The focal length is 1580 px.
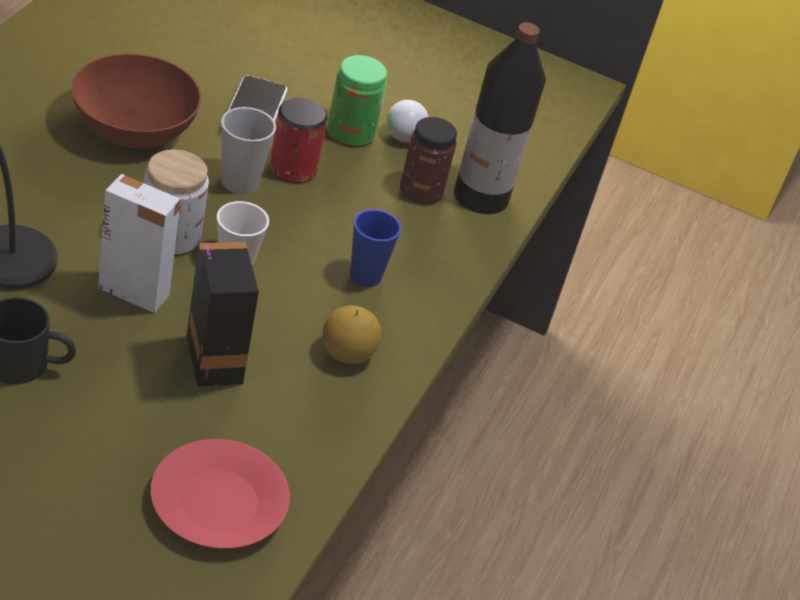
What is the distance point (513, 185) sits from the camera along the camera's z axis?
240.0 centimetres

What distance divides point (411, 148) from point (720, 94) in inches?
50.74

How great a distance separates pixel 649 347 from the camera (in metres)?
3.184

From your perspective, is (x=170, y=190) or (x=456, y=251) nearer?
(x=170, y=190)

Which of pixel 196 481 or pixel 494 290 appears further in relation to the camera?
pixel 494 290

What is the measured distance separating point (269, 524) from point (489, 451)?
1.065m

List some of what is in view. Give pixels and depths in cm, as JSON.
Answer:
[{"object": "plate", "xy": [220, 493], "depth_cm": 191.9}, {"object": "jar", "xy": [428, 160], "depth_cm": 233.4}]

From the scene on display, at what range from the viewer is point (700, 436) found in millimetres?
3028

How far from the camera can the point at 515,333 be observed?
3.141 m

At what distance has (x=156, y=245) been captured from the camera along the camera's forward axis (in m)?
2.044

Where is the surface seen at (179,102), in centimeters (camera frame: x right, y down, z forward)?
(-33.9, -30.3, 242.1)

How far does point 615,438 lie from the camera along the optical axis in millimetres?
2982

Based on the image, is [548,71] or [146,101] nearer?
[146,101]

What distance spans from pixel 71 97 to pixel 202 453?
0.742 m

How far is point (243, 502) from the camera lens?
1915 millimetres

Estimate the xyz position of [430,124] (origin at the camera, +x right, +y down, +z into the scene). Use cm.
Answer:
(4.5, -26.1, 234.2)

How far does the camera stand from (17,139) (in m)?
2.331

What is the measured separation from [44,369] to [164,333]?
17.2 cm
